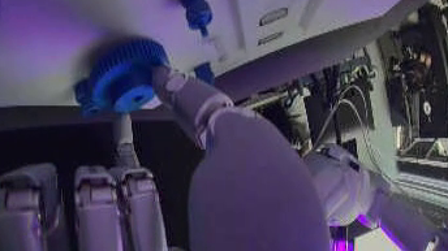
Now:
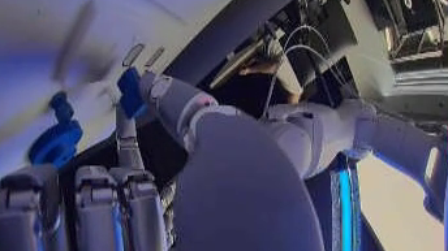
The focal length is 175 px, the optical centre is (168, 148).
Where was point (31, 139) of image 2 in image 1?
[119, 27]
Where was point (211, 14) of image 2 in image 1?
[311, 34]
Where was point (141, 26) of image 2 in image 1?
out of view
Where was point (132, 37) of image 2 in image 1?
out of view
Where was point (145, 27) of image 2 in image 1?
out of view
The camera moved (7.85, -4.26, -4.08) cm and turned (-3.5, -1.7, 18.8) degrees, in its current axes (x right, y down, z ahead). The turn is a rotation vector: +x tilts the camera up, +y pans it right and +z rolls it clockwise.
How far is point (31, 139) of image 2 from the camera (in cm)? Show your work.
In image 1: (119, 27)
Lens distortion: too large to triangulate
Depth by eye ≈ 12.8 cm
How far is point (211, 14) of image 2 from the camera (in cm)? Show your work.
In image 1: (311, 34)
Lens distortion: too large to triangulate
Depth by eye ≈ 17.7 cm
